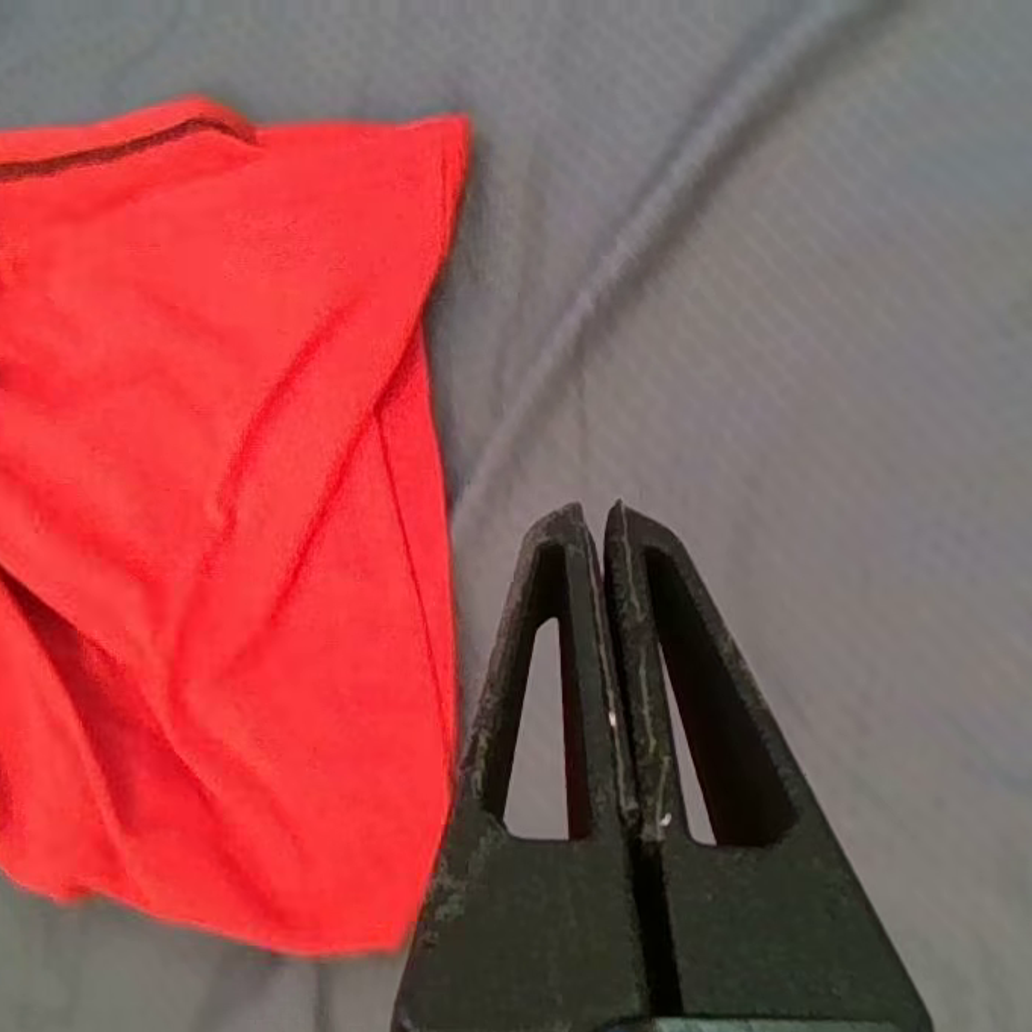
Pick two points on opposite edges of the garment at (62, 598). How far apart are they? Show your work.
Actual size ≈ 30.2 cm
Opposite edges: (29, 887), (119, 118)
Size in pixels = √((119 - 29)² + (887 - 118)²) = 774 px
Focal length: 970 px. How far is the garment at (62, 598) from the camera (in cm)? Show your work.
Depth = focal length × actual size / size in pixels = 970 × 30.2 / 774 = 37.8 cm
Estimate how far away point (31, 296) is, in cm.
39.4
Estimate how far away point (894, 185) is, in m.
0.29
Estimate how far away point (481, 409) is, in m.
0.35
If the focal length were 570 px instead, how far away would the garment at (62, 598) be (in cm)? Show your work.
Depth = focal length × actual size / size in pixels = 570 × 30.2 / 774 = 22.2 cm
